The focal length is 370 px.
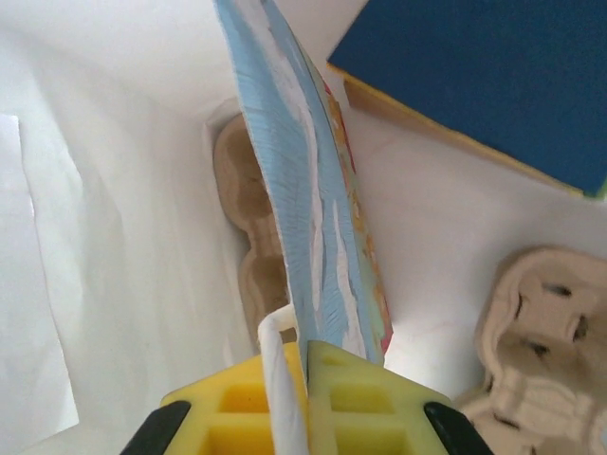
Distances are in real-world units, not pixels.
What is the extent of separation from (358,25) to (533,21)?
11.9cm

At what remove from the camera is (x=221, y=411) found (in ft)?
0.207

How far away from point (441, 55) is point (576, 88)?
0.294ft

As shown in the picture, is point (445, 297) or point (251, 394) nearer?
point (251, 394)

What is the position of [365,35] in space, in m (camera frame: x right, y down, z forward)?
(0.048, -0.143, 0.276)

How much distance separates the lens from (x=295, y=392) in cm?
6.5

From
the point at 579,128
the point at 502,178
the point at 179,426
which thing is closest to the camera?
the point at 179,426

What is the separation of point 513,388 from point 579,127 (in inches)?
7.09

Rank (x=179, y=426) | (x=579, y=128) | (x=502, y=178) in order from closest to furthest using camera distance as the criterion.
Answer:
(x=179, y=426), (x=579, y=128), (x=502, y=178)

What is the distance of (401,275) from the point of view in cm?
32.9

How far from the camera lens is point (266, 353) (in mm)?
69

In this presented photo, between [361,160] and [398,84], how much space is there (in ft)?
0.274

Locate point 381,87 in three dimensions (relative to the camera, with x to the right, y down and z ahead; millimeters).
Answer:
(58, -102, 271)

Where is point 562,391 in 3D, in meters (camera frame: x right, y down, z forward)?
(0.176, 0.111, 0.249)

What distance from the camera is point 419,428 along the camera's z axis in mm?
57

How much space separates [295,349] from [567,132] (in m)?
0.253

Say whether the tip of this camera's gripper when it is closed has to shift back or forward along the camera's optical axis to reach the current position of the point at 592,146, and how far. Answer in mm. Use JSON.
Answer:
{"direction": "forward", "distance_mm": 143}

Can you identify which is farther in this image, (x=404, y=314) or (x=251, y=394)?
(x=404, y=314)

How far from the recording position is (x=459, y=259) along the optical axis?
12.51 inches

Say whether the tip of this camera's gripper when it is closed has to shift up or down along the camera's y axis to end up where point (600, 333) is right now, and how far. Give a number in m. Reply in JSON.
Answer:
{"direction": "down", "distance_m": 0.042}

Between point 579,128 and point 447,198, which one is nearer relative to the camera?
point 579,128

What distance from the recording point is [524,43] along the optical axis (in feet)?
0.831

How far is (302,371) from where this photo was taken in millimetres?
73

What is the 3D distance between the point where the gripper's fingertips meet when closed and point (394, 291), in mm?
251

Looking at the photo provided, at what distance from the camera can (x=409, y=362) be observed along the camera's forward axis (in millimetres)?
326

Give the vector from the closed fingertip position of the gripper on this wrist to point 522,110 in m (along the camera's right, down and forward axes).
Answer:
(0.147, -0.113, 0.155)

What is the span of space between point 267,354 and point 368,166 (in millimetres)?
288
